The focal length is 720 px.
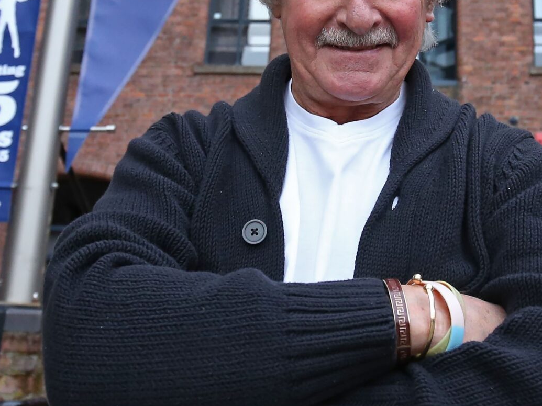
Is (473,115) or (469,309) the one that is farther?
(473,115)

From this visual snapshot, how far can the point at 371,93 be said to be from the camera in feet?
4.64

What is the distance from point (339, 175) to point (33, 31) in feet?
11.1

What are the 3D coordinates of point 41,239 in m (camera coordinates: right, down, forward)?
(-1.15, 0.17, 3.91)

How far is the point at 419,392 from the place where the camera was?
1.08 metres

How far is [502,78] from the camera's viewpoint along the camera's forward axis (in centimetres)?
1021

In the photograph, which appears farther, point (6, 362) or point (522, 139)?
point (6, 362)

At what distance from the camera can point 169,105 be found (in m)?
11.1

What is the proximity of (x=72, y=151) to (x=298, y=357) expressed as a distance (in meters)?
3.43

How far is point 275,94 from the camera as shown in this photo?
1.58 metres

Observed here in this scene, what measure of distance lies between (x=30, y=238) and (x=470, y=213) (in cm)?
301

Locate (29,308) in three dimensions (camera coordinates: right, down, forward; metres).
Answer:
(-1.13, 0.49, 3.68)

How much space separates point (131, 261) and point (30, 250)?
9.06 ft

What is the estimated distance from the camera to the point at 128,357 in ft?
3.79

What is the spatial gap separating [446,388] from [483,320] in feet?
0.53

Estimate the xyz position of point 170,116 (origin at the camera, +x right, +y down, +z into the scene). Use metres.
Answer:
(-0.20, -0.18, 1.53)

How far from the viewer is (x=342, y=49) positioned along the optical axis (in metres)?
1.43

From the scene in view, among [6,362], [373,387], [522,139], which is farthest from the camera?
[6,362]

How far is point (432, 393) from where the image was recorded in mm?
1068

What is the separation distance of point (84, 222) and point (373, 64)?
2.06ft

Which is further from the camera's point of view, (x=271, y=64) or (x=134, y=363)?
(x=271, y=64)

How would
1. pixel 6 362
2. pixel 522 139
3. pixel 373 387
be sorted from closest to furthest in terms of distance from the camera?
pixel 373 387
pixel 522 139
pixel 6 362

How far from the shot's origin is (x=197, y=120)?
156 cm
